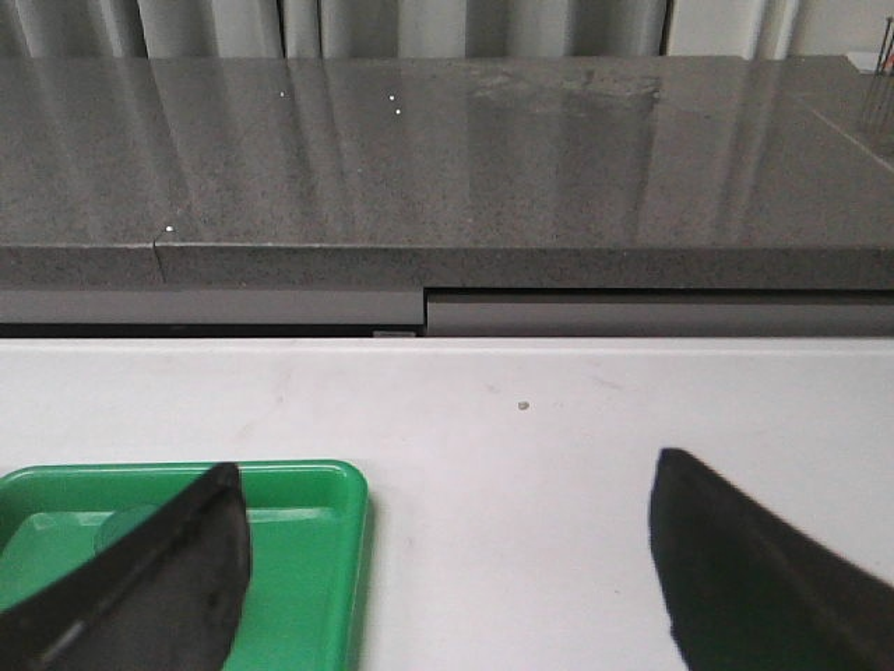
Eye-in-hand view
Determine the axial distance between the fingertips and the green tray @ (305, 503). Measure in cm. approx. 29.1 cm
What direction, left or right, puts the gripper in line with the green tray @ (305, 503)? left
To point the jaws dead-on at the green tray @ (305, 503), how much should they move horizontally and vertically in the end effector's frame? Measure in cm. 9.7 cm left, then 20.7 cm down
